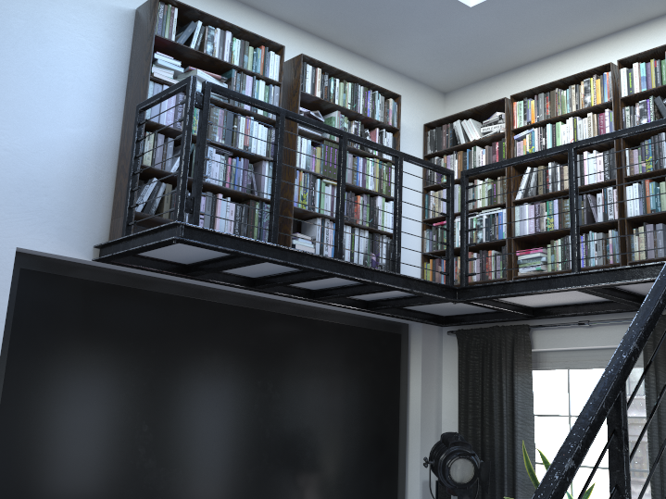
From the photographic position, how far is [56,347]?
4.78 m

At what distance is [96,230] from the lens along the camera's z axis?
492cm

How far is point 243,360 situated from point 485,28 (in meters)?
3.05

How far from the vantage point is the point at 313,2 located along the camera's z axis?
19.3 feet

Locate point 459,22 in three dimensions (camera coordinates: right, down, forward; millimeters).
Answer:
(946, -1694, 6105)

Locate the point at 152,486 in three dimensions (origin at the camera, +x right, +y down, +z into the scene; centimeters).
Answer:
(-111, 146, 508)

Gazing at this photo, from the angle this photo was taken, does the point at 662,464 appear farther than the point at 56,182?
Yes

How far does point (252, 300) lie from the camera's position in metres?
5.77

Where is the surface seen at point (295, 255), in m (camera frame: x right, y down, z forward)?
(-0.22, 0.03, 4.75)

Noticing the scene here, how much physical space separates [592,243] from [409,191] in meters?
1.69

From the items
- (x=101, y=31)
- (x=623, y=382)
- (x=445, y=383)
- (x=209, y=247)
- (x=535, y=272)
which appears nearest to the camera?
(x=623, y=382)

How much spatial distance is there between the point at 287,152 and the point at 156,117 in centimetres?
110

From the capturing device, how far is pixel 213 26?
5.49 meters

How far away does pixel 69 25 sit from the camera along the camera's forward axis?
497 centimetres

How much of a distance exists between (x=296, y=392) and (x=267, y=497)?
748 millimetres

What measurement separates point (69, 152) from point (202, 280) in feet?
3.83

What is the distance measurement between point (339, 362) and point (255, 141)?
185 centimetres

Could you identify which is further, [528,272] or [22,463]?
[528,272]

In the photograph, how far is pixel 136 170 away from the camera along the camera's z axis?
4.71 metres

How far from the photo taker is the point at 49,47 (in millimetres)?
4858

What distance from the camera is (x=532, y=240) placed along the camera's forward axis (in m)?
6.21

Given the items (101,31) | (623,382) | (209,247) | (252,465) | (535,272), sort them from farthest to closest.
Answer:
(535,272) > (252,465) > (101,31) > (209,247) > (623,382)
